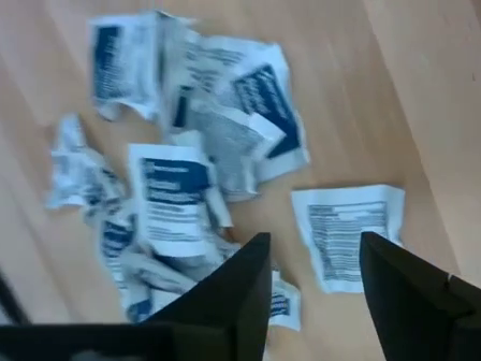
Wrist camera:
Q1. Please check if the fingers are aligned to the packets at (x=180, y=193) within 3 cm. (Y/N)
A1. N

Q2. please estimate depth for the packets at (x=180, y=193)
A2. roughly 14.5 cm

